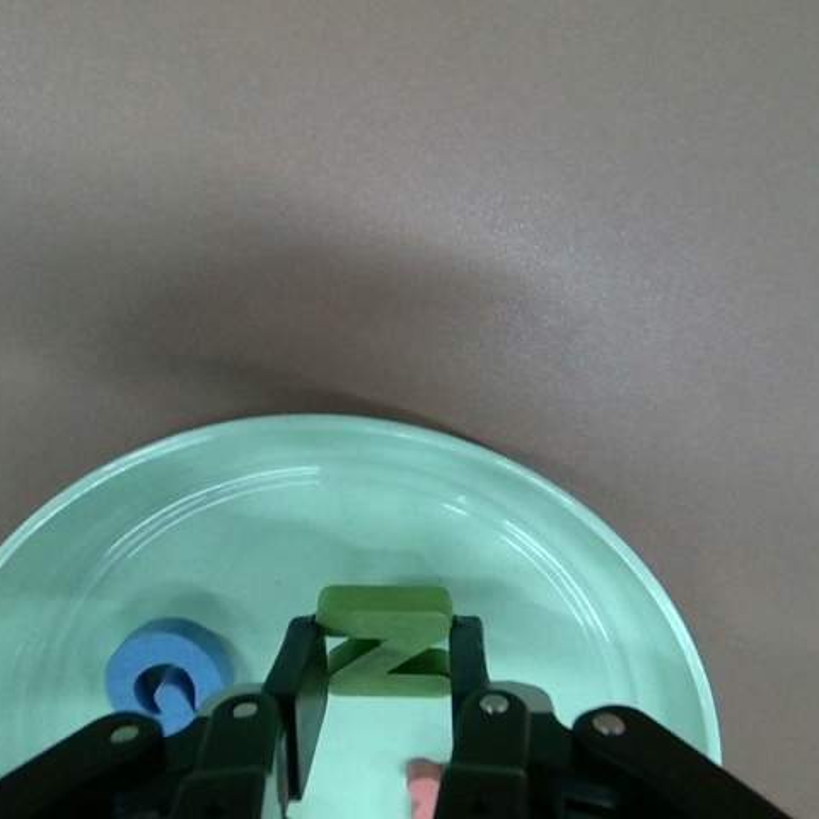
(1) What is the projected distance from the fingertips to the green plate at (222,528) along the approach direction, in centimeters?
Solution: 1.2 centimeters
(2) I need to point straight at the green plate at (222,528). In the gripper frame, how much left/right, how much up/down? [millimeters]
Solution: left 43 millimeters / up 28 millimeters
